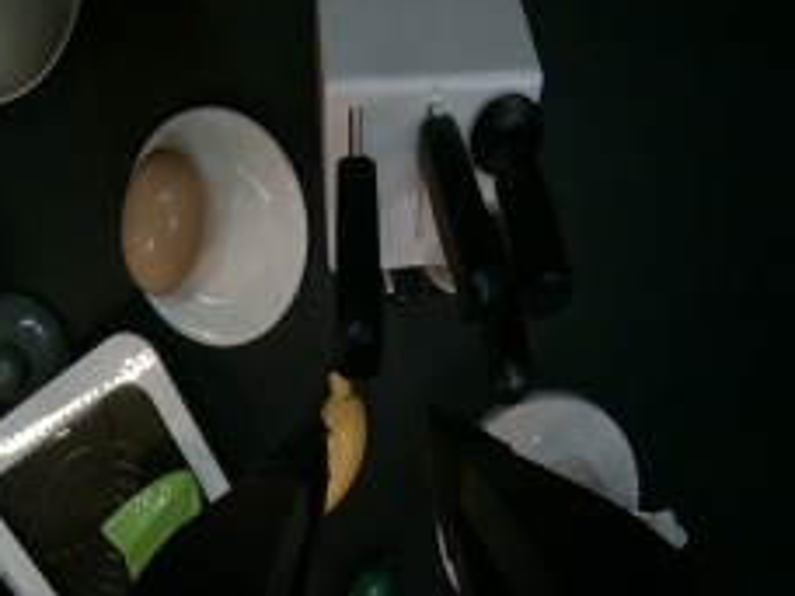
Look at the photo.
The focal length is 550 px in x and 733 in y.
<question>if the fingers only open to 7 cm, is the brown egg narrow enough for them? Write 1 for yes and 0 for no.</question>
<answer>1</answer>
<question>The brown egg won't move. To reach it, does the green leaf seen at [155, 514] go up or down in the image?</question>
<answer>Up.</answer>
